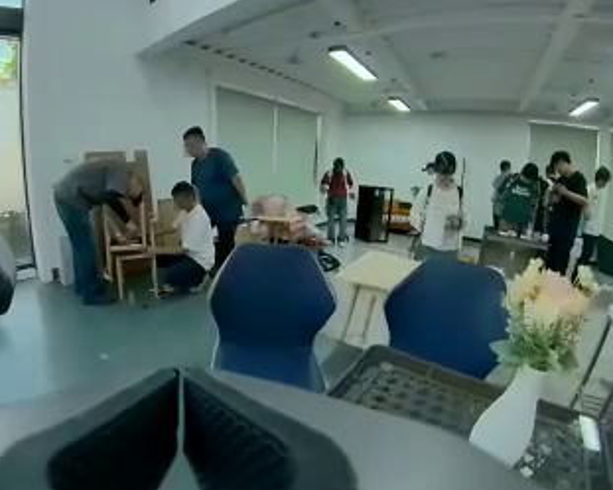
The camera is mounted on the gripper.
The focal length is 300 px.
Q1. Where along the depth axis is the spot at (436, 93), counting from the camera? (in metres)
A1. 5.255

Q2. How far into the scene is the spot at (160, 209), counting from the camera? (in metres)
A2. 2.923

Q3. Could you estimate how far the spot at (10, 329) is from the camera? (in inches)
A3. 53.8

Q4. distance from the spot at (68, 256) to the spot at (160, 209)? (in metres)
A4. 1.120

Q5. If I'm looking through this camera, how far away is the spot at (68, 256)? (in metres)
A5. 2.172

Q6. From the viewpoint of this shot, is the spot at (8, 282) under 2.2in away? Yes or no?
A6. no

